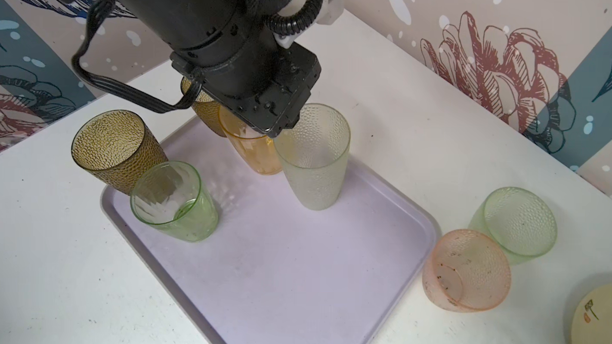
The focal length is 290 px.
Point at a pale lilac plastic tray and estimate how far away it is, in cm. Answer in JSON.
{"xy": [289, 287], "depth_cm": 34.3}
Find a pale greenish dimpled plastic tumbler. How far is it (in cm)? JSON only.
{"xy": [171, 203], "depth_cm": 37.4}
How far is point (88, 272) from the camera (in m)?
0.35
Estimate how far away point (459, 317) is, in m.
0.33
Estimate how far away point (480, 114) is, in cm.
45.5
